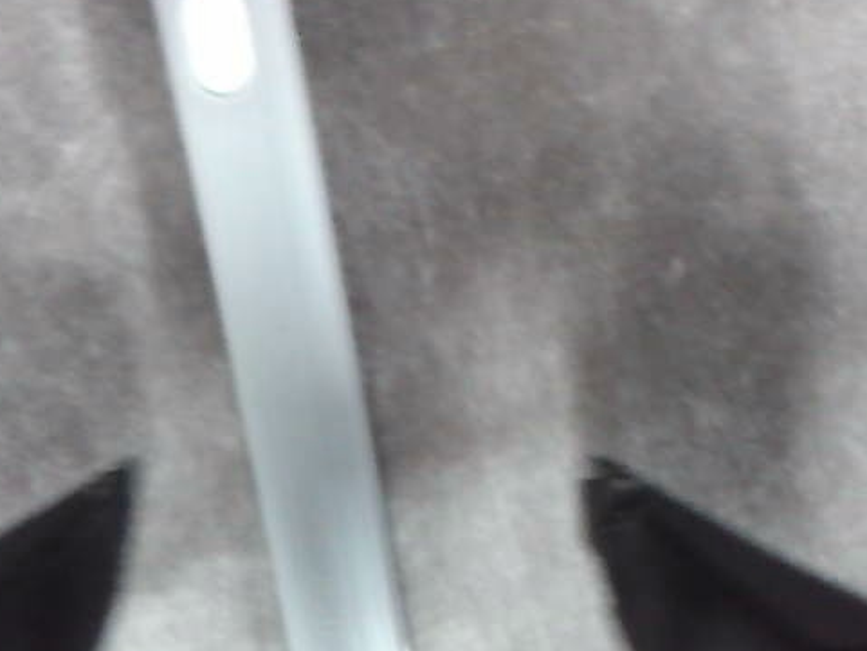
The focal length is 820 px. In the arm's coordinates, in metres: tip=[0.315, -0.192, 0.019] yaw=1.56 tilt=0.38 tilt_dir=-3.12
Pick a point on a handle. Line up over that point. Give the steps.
Handle: pixel (285, 359)
Spot straight below the gripper: (360, 487)
Gap right in the image ≈ -0.011 m
Gap up in the image ≈ 0.022 m
Image right, in the arm's axes = (cos(yaw), sin(yaw)) = (cos(1.56), sin(1.56)) = (0.011, 1.000)
Image up, in the arm's axes = (-sin(yaw), cos(yaw)) = (-1.000, 0.011)
Move = gap right · image right + gap up · image up = -0.011 · (0.011, 1.000) + 0.022 · (-1.000, 0.011) = (-0.022, -0.011) m
Target = tip + move = (0.315, -0.192) + (-0.022, -0.011) = (0.293, -0.203) m
Length of the move = √((-0.022)² + (-0.011)²) = 0.025 m
Lined up already (within 0.02 m)? 0.025 ≥ 0.02, so no
